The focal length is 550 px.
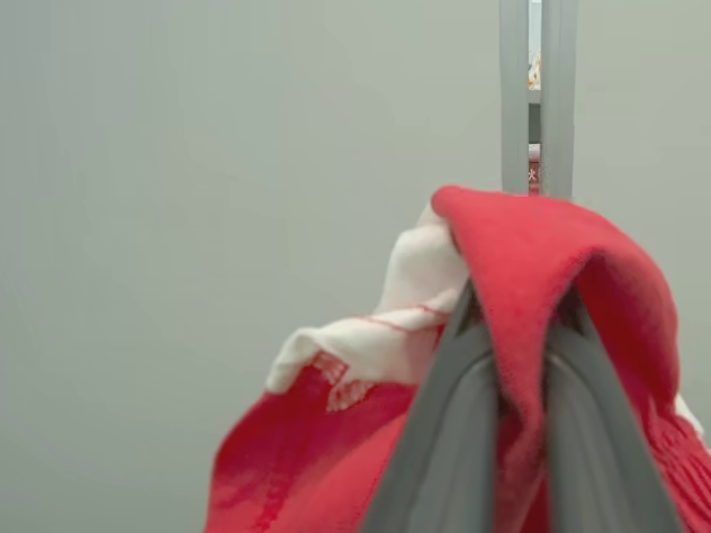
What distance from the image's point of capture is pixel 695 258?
61.8 centimetres

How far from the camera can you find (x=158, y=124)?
58.4 cm

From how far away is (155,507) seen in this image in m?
0.692

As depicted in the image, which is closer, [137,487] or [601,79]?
[601,79]

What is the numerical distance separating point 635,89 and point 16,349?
71.2 centimetres

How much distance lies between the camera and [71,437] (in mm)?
669

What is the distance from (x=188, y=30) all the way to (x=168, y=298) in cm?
26.9

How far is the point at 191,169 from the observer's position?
0.595m

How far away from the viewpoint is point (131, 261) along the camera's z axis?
619mm

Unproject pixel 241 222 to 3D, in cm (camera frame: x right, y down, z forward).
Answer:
(-11.3, -4.7, 60.9)

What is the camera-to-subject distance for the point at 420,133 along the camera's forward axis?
1.916 ft

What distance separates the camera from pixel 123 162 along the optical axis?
0.594 meters

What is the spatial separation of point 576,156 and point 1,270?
0.601 m

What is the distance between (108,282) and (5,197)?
0.121m

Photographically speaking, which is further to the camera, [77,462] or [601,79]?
[77,462]

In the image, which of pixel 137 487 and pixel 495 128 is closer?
pixel 495 128

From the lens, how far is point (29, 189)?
1.970 feet

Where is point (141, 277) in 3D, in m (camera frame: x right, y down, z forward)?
(-0.210, 0.009, 0.623)

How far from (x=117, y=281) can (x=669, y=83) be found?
63.9 cm

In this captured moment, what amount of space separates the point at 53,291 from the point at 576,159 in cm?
56.3

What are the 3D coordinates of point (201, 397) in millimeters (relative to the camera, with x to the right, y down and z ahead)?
(-159, 140, 659)
